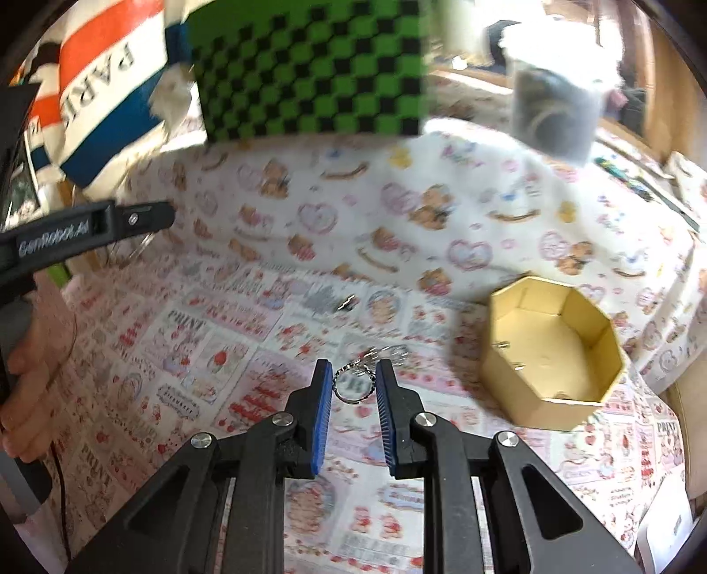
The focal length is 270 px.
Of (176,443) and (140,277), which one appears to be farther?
(140,277)

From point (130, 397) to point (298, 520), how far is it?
16.8 cm

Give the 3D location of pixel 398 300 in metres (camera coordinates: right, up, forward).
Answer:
(0.040, -0.003, 0.241)

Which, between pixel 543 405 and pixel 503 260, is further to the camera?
pixel 503 260

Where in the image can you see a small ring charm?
[351,386]

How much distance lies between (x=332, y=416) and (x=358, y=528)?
7.7 centimetres

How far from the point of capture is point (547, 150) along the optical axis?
142mm

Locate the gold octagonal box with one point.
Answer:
(504, 353)

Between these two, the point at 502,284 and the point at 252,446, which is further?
the point at 502,284

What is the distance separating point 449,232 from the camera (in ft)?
0.660

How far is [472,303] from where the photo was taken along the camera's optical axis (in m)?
0.237

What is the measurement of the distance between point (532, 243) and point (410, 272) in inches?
4.41

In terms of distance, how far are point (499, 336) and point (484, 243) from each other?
0.079 metres

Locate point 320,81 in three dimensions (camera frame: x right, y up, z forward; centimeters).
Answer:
(-2.1, 13.5, 12.8)

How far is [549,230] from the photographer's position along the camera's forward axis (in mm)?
167

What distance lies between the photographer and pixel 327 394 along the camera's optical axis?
0.327ft

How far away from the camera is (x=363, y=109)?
13.7cm

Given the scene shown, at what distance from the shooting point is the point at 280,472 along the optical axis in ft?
0.202

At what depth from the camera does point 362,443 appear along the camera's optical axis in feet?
0.493

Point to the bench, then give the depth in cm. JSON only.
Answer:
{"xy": [221, 353], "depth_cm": 19.7}
